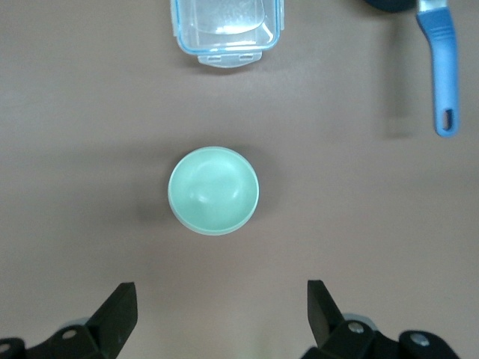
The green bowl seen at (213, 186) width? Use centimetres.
Approximately 14.0 centimetres.

